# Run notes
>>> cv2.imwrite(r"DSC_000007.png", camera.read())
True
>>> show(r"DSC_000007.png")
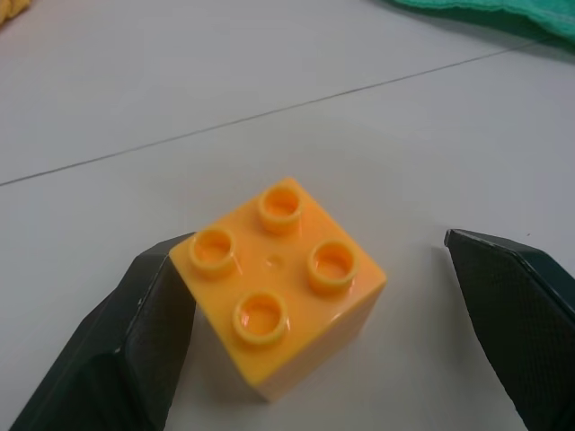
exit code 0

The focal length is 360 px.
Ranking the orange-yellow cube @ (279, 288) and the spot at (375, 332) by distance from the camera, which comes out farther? The spot at (375, 332)
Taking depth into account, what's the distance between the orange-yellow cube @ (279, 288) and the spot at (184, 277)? 20 mm
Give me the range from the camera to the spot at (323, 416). 86 mm
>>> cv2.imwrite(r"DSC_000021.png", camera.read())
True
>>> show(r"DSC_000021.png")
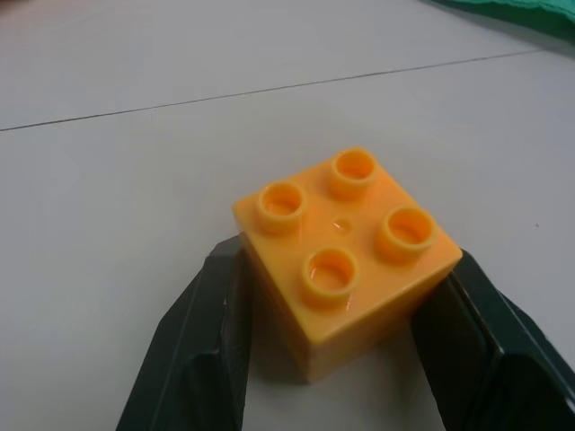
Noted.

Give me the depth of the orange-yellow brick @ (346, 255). 67 mm
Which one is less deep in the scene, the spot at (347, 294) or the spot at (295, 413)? The spot at (347, 294)
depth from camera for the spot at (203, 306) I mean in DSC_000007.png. 71 mm
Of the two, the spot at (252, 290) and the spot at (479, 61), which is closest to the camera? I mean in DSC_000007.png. The spot at (252, 290)
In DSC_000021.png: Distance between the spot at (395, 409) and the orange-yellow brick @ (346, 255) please 43 mm
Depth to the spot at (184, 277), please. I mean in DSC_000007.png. 72 mm
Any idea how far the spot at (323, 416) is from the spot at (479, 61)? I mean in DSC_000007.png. 170 mm
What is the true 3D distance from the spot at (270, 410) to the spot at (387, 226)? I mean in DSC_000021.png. 52 mm
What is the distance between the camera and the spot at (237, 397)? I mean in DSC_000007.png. 89 mm
